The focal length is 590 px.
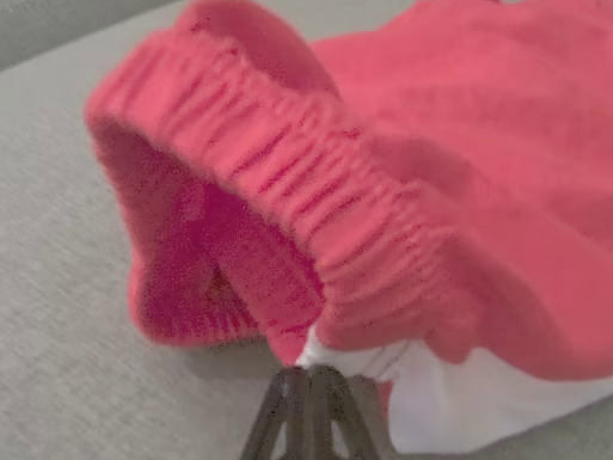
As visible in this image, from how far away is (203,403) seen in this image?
14.0 centimetres

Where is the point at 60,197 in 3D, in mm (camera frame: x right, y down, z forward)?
(-86, -11, 207)

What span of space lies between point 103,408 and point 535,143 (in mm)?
134

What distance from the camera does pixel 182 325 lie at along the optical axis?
136mm

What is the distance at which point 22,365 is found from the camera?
0.148m

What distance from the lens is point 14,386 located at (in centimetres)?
14.3

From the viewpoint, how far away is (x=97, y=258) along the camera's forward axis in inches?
7.12

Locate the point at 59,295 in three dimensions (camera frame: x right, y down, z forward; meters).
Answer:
(-0.072, 0.019, 0.168)

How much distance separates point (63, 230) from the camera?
0.632 feet

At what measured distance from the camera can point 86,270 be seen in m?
0.176

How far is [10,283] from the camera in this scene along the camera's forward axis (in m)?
0.172

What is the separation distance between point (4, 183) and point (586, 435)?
0.680ft

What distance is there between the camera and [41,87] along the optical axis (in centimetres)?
28.3

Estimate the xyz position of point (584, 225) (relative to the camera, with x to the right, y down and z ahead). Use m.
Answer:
(0.070, -0.001, 0.149)

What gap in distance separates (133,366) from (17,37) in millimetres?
416
